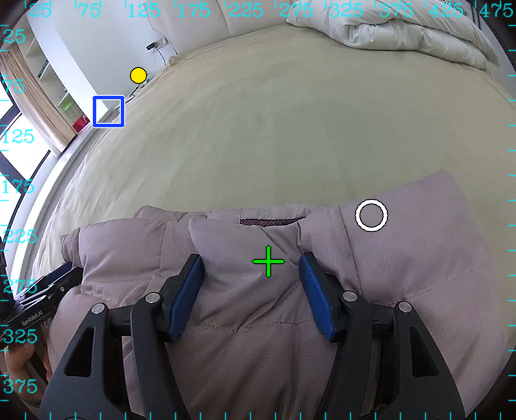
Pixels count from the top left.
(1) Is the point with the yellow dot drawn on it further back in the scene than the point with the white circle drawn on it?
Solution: yes
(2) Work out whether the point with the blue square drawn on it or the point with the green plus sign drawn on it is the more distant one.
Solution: the point with the blue square drawn on it
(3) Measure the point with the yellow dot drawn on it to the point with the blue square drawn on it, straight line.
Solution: about 40.5 cm
